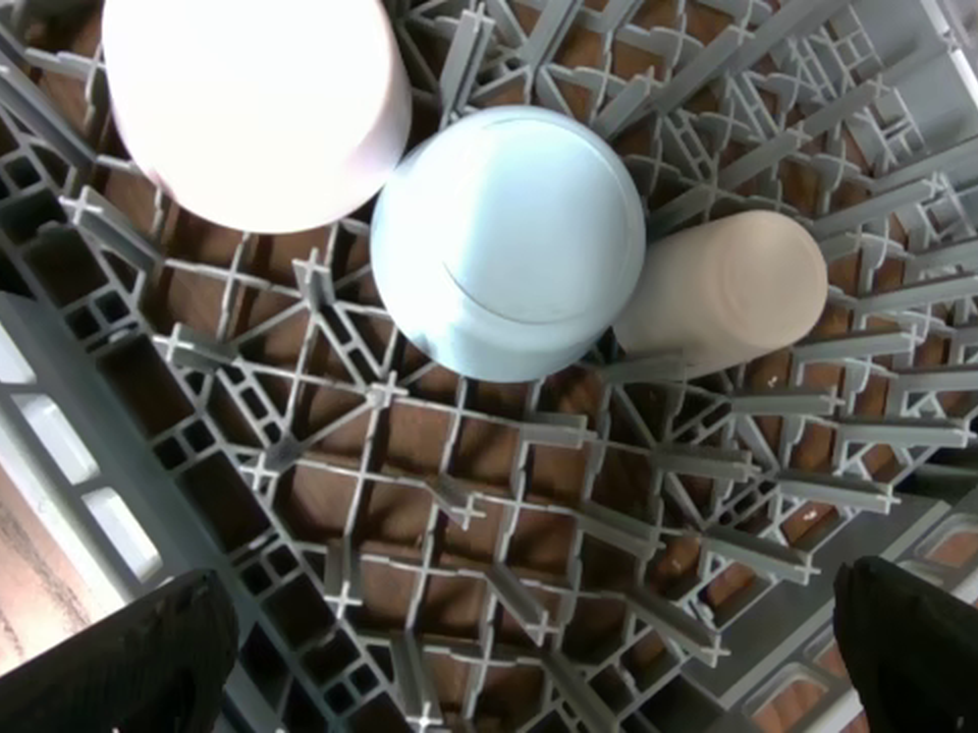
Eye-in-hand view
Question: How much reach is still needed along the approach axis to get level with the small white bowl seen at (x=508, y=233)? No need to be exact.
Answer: 179 millimetres

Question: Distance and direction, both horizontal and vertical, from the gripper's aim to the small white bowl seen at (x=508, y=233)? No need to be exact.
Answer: left by 6 millimetres; up by 7 millimetres

